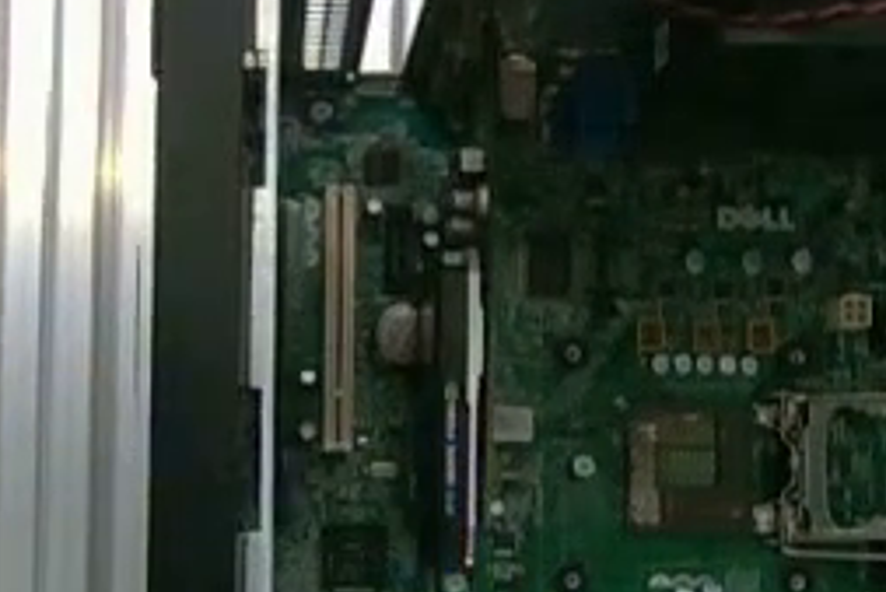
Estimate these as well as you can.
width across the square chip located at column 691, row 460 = 4.2 centimetres
